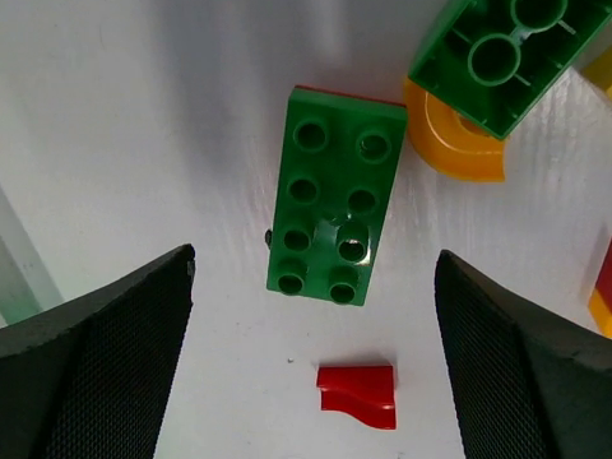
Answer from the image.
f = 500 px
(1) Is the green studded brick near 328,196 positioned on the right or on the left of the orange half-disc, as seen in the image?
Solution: left
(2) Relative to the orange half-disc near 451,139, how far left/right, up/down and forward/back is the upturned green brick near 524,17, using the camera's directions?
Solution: 0.011 m right, 0.027 m up, 0.029 m back
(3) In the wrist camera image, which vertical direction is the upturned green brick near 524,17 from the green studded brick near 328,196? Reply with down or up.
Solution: up
